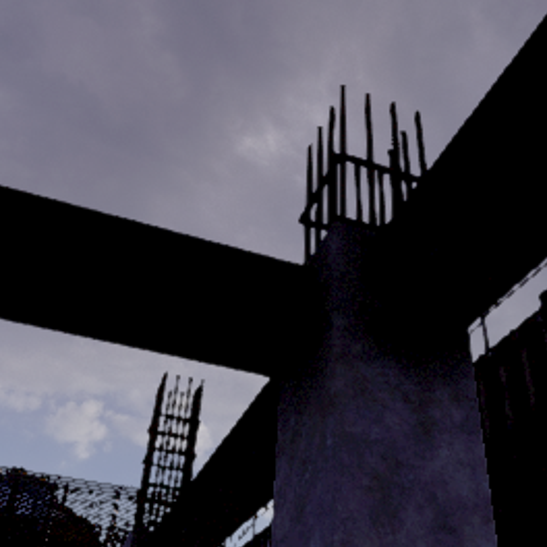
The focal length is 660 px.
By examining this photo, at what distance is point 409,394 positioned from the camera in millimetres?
2424

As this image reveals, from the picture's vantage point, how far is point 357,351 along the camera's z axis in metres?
2.46

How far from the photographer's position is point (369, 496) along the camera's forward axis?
2137 millimetres

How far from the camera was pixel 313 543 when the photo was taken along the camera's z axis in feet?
7.05

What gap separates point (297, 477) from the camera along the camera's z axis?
2457mm

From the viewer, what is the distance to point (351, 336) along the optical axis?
98.0 inches

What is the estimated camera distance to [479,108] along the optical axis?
2.10 m

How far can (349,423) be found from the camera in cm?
227
